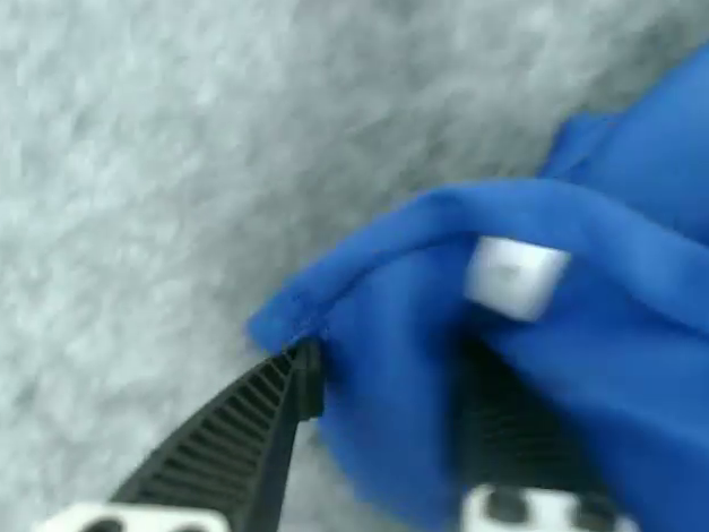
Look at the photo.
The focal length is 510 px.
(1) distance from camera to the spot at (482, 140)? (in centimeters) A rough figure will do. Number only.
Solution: 13
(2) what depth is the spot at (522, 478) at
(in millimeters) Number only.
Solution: 79
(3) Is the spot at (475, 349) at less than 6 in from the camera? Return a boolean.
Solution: True
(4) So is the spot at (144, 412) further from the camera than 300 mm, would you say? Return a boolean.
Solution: False
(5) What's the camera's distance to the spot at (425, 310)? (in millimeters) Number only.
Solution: 110
